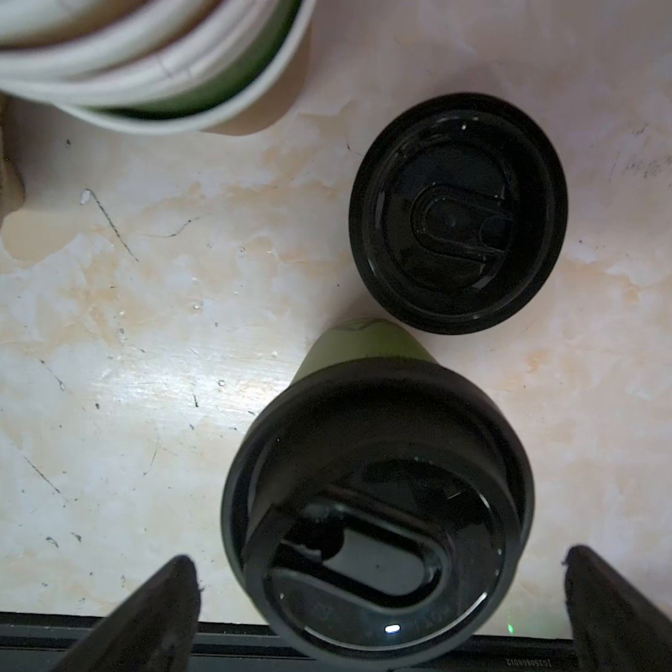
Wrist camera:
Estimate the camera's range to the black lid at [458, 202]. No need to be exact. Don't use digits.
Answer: Eighteen centimetres
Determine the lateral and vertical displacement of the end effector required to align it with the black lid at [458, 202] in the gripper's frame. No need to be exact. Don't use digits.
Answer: Right by three centimetres, up by six centimetres
